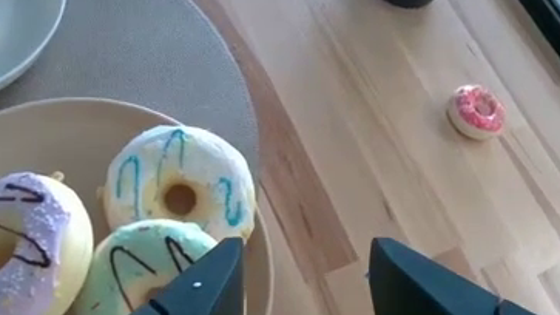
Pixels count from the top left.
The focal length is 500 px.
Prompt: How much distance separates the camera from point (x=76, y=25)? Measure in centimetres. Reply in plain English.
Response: From the lens, point (x=76, y=25) is about 34.8 centimetres away.

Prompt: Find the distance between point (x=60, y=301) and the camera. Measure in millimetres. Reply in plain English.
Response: The range from the camera to point (x=60, y=301) is 213 millimetres.

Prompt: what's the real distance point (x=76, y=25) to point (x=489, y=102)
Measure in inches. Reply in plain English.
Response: A string stretched from point (x=76, y=25) to point (x=489, y=102) would measure 13.0 inches.

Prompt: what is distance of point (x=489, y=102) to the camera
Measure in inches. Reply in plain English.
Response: The depth of point (x=489, y=102) is 16.6 inches.

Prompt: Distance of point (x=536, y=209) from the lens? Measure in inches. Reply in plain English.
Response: The z-distance from the camera to point (x=536, y=209) is 16.1 inches.

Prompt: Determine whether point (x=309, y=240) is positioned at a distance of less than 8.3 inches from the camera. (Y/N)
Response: N.

